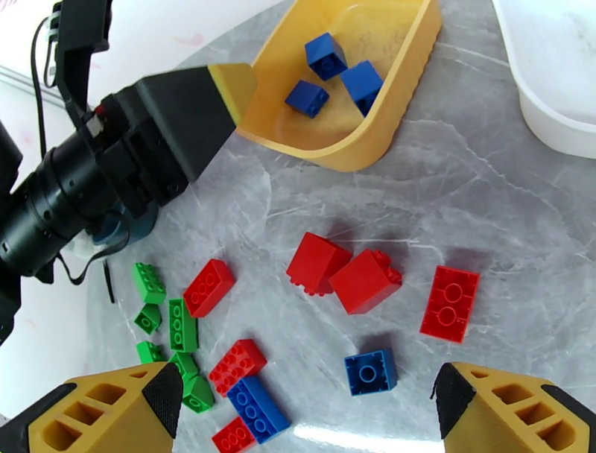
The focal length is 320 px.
Does the single blue brick seen at (371,373) lie on the left-hand or right-hand side of the gripper?
Answer:
right
What's the horizontal offset of the flat red brick seen at (449,303) from the tool tip in this view?
Answer:
right 94 mm
Tell me how far into the scene the single blue brick seen at (371,373) sits, measured from the camera.
Answer:
213 mm
